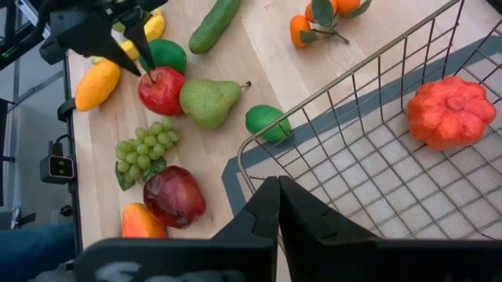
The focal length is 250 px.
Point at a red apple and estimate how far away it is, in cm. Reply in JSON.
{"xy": [173, 199], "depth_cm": 33.7}
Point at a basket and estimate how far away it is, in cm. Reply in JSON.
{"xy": [416, 192], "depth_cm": 29.8}
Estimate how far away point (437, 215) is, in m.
0.28
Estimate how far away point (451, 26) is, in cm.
33.4
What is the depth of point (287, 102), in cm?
38.7
